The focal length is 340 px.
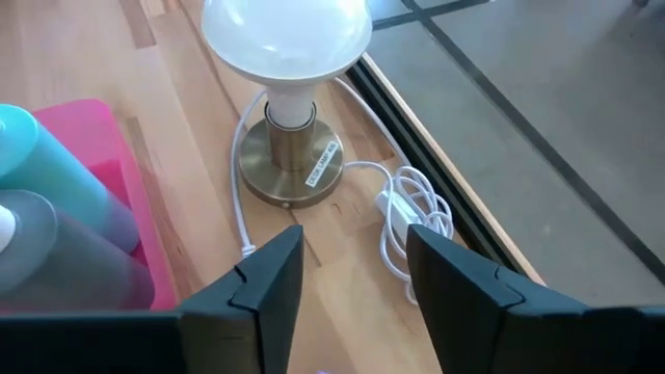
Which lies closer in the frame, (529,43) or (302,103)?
(302,103)

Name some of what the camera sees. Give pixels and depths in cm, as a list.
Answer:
- white-globed lamp (286,42): 17.2 cm

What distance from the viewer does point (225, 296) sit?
0.203 ft

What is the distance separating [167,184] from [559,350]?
31.9cm

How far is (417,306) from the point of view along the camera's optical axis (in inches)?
10.84

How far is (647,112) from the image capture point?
5.456 feet

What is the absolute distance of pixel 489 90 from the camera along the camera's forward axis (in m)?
1.640

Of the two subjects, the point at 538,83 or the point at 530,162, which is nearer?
the point at 530,162

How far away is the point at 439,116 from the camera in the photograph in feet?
5.018

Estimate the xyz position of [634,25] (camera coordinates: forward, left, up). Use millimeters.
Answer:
(2001, -1812, 947)

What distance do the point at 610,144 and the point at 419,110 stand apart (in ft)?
2.954

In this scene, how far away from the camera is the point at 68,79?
0.356 meters

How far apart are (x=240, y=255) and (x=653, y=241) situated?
1.703 m

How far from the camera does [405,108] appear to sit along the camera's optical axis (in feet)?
1.198

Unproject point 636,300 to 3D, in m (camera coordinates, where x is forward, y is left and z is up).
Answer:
(1.194, -1.090, -0.415)

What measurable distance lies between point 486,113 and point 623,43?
112.4cm

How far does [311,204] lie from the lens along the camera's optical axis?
307 mm

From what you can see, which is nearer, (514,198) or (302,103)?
(302,103)
